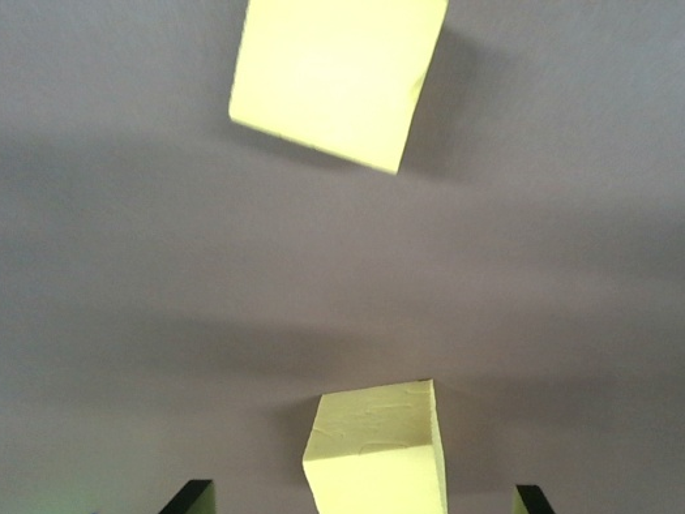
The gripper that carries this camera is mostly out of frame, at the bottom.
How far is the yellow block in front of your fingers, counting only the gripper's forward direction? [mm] about 73 millimetres
